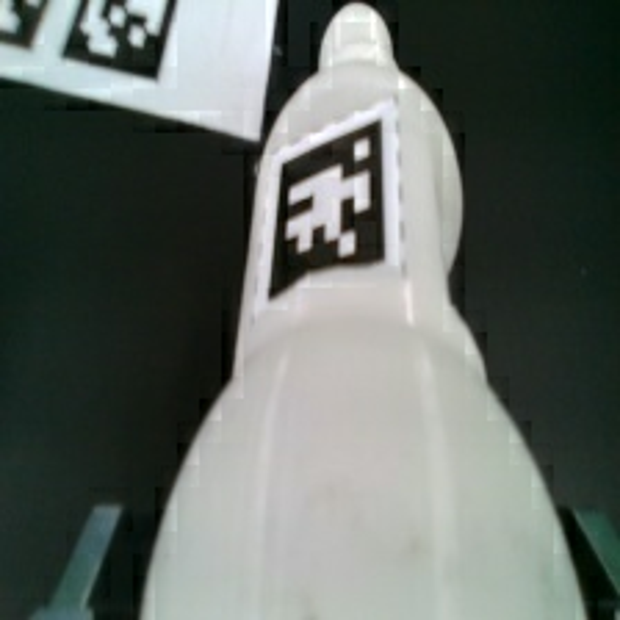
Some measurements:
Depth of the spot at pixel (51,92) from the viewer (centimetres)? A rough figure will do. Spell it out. twenty centimetres
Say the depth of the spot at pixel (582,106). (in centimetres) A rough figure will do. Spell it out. twenty-two centimetres
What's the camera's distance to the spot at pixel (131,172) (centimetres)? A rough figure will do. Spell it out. nineteen centimetres
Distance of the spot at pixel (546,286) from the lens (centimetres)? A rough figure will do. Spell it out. nineteen centimetres
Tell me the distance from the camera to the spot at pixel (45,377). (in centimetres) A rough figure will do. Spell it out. sixteen centimetres
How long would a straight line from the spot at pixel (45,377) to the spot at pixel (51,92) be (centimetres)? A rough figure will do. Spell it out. eight centimetres
